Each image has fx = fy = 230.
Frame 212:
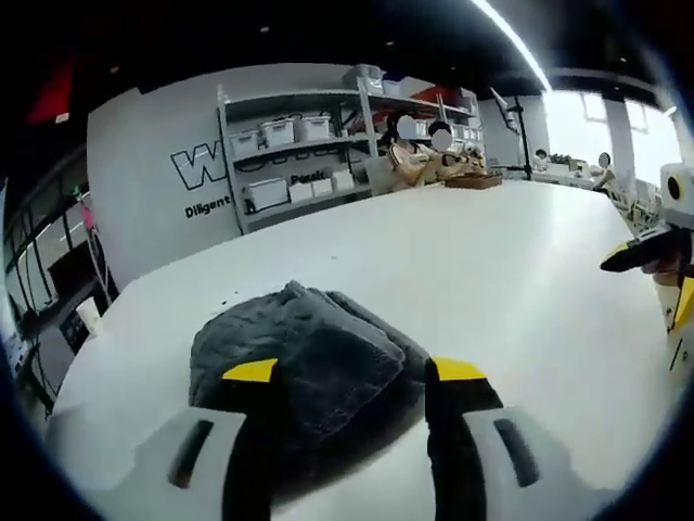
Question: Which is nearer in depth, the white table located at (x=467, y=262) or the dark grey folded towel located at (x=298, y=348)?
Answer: The dark grey folded towel

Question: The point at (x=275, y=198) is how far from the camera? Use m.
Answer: 2.16 m

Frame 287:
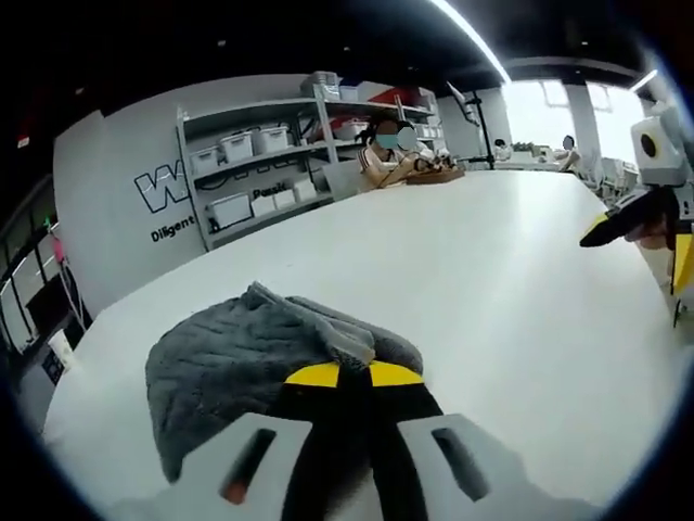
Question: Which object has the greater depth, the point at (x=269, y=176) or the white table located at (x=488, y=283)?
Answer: The point at (x=269, y=176)

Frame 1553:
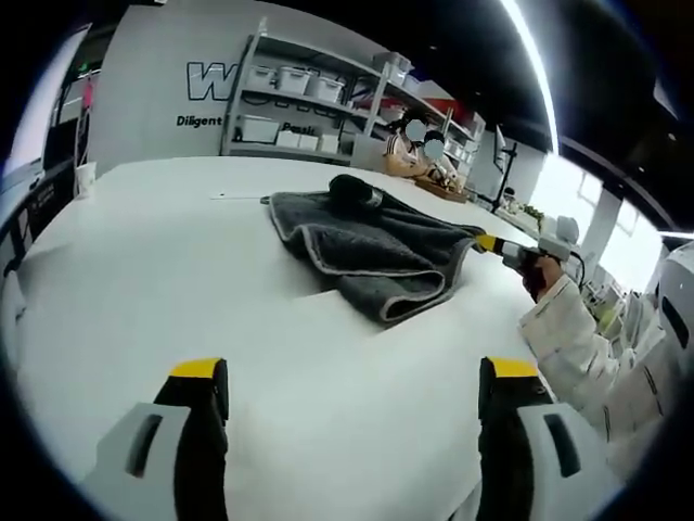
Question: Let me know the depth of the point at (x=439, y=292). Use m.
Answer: 0.31 m

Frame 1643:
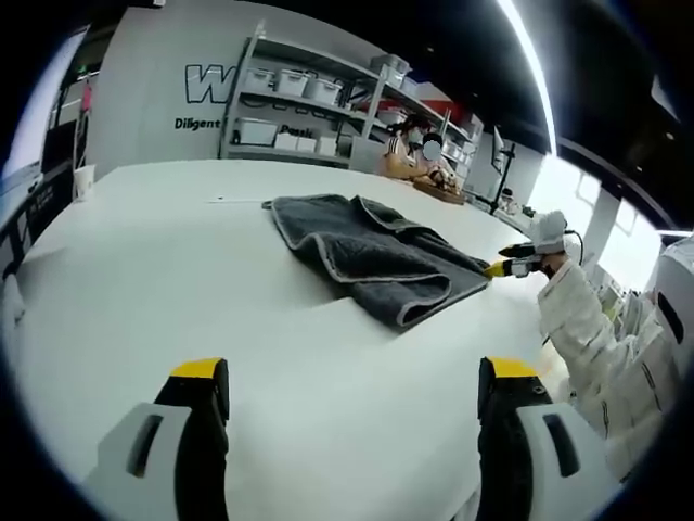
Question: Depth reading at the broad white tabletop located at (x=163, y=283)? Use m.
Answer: 0.19 m

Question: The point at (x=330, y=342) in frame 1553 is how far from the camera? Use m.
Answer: 0.20 m

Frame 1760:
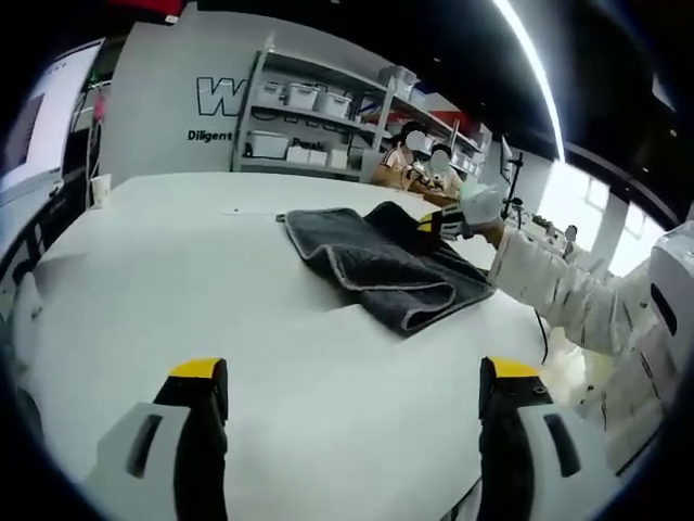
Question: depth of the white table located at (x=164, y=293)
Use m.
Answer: 0.20 m

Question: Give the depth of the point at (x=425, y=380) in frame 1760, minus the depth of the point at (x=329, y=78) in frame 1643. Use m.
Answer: -2.11 m

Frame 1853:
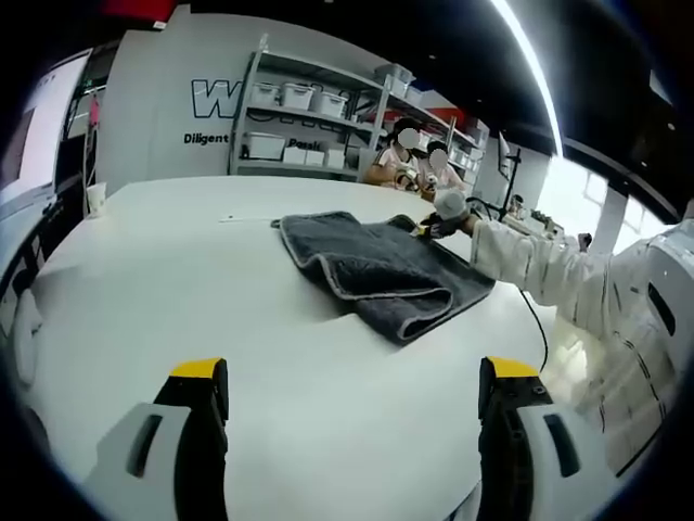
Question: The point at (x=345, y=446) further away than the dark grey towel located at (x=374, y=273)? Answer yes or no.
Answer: No

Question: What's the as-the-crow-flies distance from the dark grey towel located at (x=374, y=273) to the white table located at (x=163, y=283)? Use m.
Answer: 0.29 m

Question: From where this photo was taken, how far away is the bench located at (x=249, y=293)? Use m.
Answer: 0.27 m

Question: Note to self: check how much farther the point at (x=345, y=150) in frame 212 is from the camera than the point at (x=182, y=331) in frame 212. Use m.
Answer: 2.56 m

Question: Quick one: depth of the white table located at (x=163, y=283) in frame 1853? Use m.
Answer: 0.23 m

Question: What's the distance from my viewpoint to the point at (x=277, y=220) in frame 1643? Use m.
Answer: 0.38 m

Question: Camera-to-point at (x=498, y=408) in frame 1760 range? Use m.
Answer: 0.06 m

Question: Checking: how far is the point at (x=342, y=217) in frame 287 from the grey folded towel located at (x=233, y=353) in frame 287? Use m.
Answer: 0.65 m

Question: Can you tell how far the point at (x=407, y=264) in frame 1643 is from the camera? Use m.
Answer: 0.30 m

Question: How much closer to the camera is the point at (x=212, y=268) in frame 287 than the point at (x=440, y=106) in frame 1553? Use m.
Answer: 3.10 m

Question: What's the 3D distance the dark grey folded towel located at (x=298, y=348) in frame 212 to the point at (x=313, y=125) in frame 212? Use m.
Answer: 2.27 m

